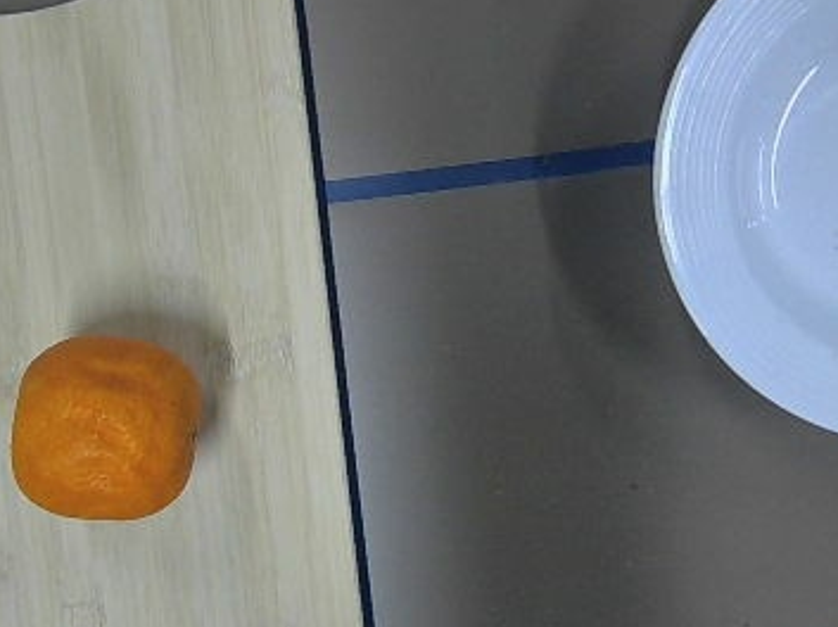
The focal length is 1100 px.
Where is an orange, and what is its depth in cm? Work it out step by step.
Position in the image: (108, 426)
Edges: (93, 519), (119, 338)
Apparent size = √((119 − 93)² + (519 − 338)²) = 183 px
Physical size ≈ 7.1 cm
Distance = focal length × physical size ÷ apparent size = 1100 × 7.1 ÷ 183 = 42.7 cm
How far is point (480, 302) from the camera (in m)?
0.48
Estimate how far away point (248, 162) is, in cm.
47.1
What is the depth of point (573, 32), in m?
0.47
